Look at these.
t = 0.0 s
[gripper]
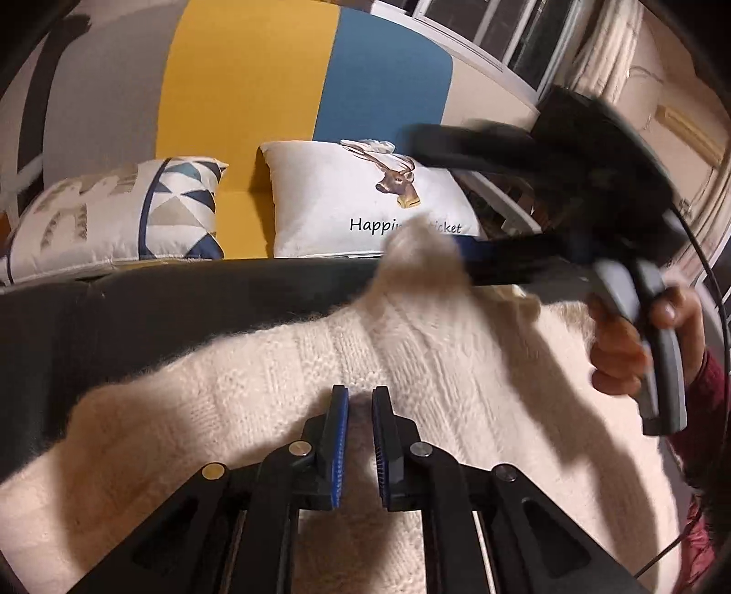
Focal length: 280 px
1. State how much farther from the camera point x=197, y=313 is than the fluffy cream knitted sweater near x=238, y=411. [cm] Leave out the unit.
5.1
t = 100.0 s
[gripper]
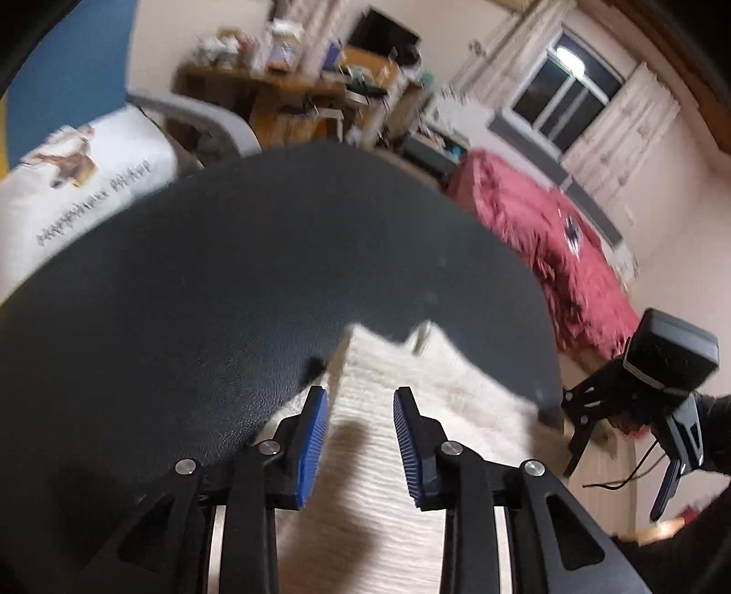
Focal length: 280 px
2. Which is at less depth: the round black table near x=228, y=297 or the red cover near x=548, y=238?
round black table
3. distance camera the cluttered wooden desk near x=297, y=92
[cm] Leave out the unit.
70.9
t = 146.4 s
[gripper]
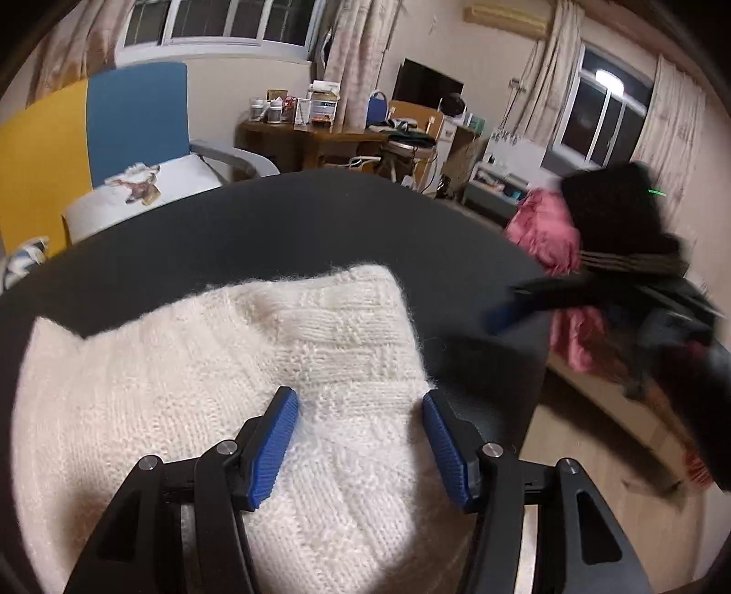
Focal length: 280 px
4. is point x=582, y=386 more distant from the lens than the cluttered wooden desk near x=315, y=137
No
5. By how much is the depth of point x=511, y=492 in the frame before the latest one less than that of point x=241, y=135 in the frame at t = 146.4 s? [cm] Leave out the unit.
104.0
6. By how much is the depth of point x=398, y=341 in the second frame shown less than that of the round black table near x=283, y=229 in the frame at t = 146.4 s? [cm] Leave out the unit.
10.8
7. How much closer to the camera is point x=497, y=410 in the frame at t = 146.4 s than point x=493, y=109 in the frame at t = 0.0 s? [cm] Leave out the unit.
67.4
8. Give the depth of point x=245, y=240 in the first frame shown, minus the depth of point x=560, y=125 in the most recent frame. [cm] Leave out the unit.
-117.1
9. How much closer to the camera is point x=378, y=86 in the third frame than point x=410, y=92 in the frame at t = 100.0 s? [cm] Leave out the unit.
39.4
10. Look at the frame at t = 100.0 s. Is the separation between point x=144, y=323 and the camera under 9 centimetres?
No
